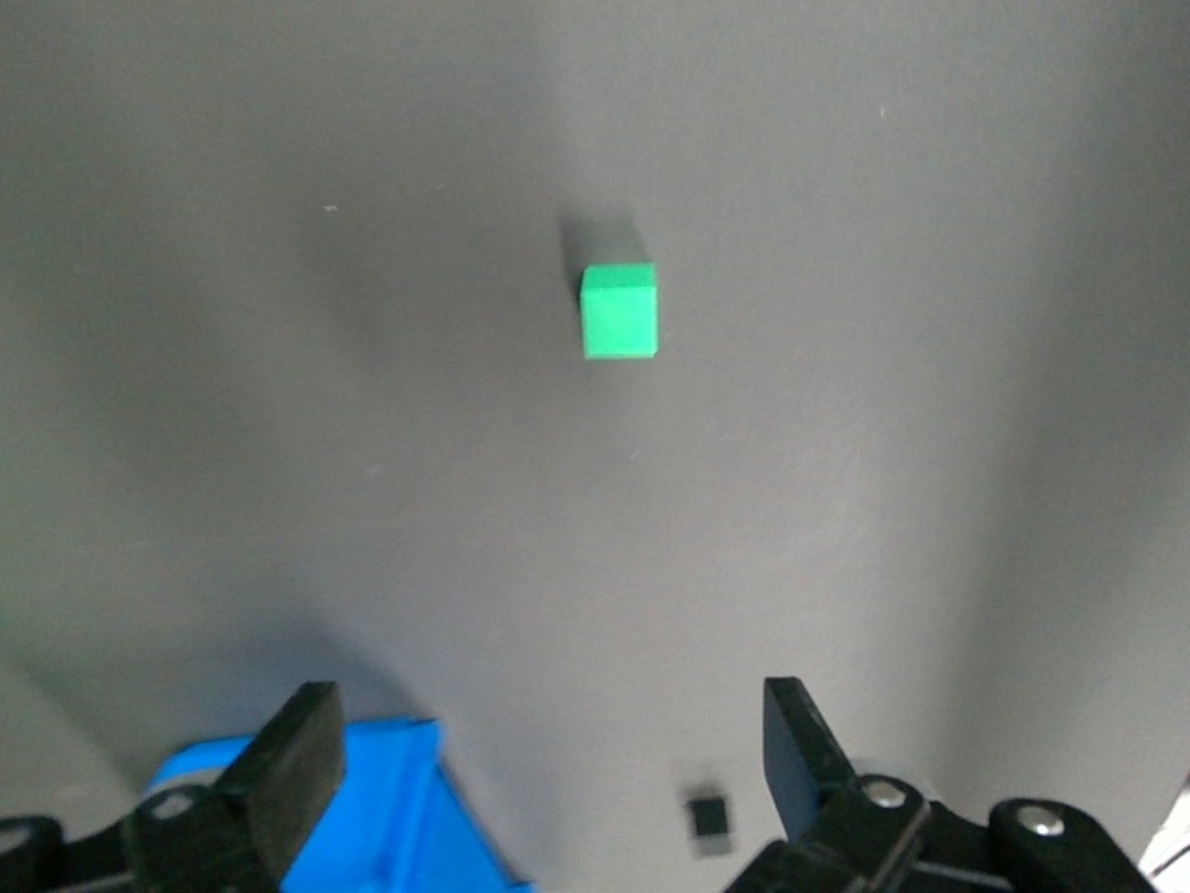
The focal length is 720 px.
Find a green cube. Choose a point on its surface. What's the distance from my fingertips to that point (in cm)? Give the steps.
Where the fingertips would meet: pixel (555, 727), depth ≈ 16.4 cm
Green cube: pixel (618, 296), depth ≈ 35.0 cm
Ahead = object depth - fingertip depth = 35.0 - 16.4 = 18.6 cm
Right of the fingertips ≈ 1.9 cm
Down from the fingertips ≈ -13.9 cm
Distance = √(ahead² + right² + down²) = √(18.6² + 1.9² + (-13.9)²) = 23.3 cm
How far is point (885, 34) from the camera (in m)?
0.31
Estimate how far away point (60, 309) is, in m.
0.39
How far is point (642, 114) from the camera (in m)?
0.33
